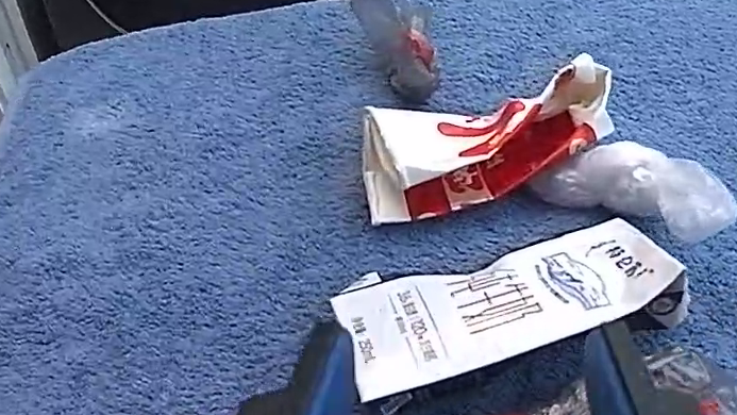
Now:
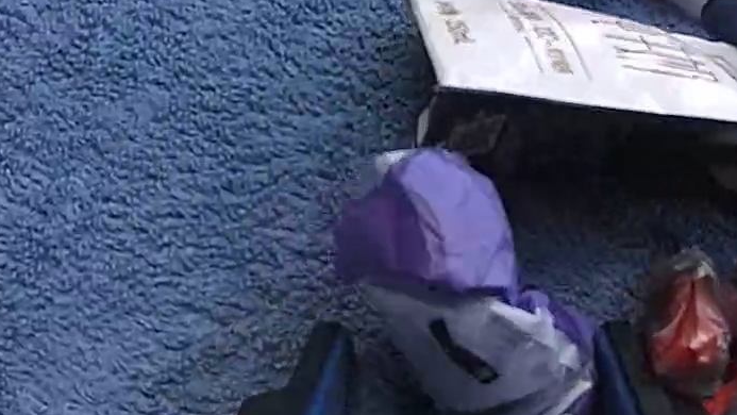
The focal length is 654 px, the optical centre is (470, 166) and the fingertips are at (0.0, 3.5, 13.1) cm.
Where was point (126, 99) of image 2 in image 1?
[190, 335]
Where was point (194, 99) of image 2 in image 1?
[225, 332]
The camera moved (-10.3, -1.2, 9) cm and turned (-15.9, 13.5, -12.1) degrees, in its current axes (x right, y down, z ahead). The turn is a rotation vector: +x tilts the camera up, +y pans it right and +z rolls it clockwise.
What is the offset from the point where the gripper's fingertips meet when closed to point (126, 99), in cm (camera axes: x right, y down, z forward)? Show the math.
In image 1: (190, 335)
Lens distortion: too large to triangulate
Estimated depth ~ 13.7 cm
Right of the camera ~ -8.0 cm
Down from the camera ~ -1.6 cm
Offset = (right, down, depth) - fingertips = (-8.0, -1.6, 13.7) - (0.0, 3.5, 13.1) = (-8.0, -5.1, 0.6) cm
Between the fingers? no
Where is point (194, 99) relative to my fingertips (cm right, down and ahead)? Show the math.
In image 1: (225, 332)
Lens distortion: too large to triangulate
Estimated depth ~ 14.3 cm
Right of the camera ~ -6.5 cm
Down from the camera ~ -1.6 cm
Offset = (right, down, depth) - fingertips = (-6.5, -1.6, 14.3) - (0.0, 3.5, 13.1) = (-6.5, -5.1, 1.2) cm
Between the fingers? no
